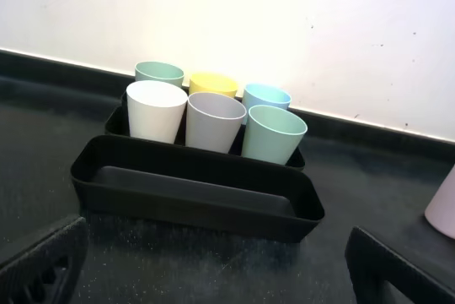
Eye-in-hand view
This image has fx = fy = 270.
**To put the blue cup near 277,98 on the opposite side of the white cup near 163,96 in the camera's view, should it be moved right or left?**
Left.

**Would the pink cup near 451,212 get closer to the centre if the camera's view shifted left?**
No.

**If the gripper were lined up over the blue cup near 277,98 but meant to reach the pink cup near 451,212, which way should it shift in the image, right or left?**
Right.

